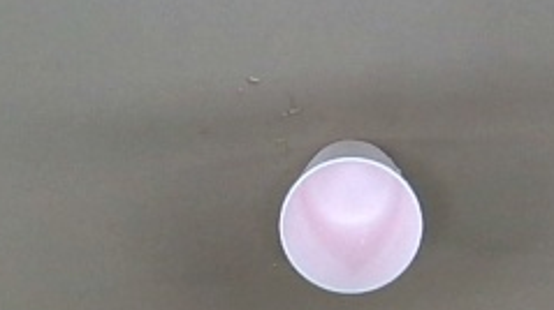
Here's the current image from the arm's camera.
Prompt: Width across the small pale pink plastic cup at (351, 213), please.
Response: Approx. 8.1 cm.

